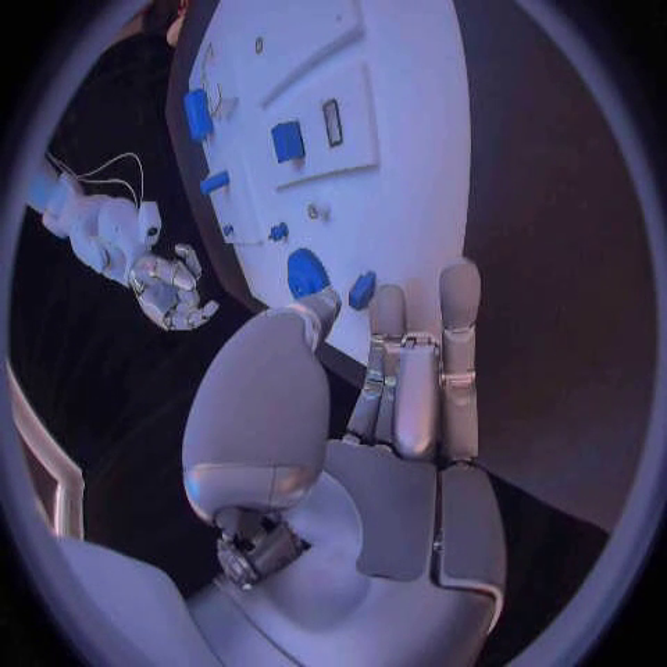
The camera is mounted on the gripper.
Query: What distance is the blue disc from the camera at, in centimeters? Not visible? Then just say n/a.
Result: 18.7 cm
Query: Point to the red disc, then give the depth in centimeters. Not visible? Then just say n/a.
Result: n/a
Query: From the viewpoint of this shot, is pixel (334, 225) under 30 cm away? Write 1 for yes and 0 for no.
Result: 1
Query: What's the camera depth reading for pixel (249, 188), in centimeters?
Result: 18.9 cm
